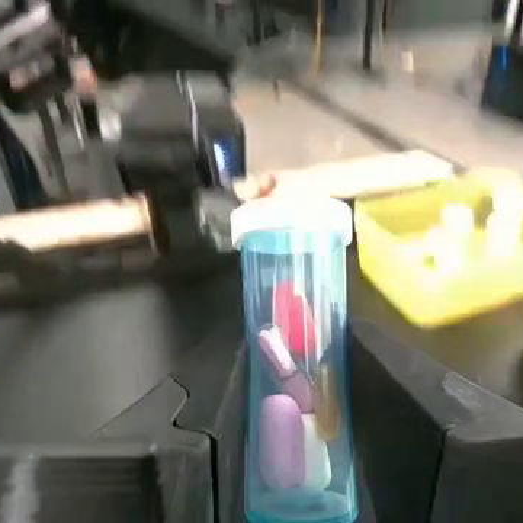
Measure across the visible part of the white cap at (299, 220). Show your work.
Actual span ≈ 2.4 cm
Edge pixels: (230, 221), (352, 220)
Span in the image = √((352 - 230)² + (221 - 220)²) = 122 px
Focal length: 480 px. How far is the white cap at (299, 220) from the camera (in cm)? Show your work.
Distance from the camera = focal length · actual span / span in the image = 480 · 2.4 / 122 = 9.4 cm
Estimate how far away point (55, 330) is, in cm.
41.3
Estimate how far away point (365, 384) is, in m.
0.086
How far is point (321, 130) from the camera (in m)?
2.982
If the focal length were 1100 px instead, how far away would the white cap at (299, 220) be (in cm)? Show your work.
Distance from the camera = focal length · actual span / span in the image = 1100 · 2.4 / 122 = 21.6 cm
